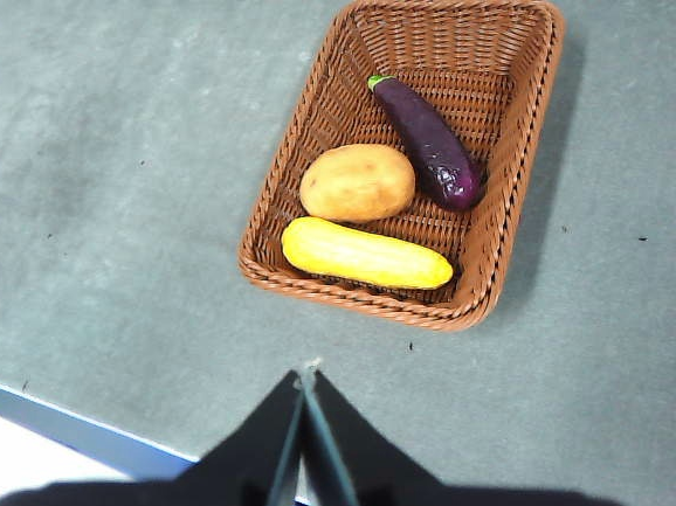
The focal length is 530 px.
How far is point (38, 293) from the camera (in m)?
0.519
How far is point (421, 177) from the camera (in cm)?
41.5
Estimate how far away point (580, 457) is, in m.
0.343
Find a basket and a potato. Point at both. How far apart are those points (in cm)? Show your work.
Basket: at (278, 221), depth: about 42.5 cm
Potato: at (358, 182), depth: about 39.2 cm
Gap in the image plane: about 6.6 cm
Depth gap = 42.5 - 39.2 = 3.3 cm
Straight-line distance = sqrt(gap in the image plane^2 + depth gap^2) = sqrt(6.6^2 + 3.3^2) = 7.4 cm
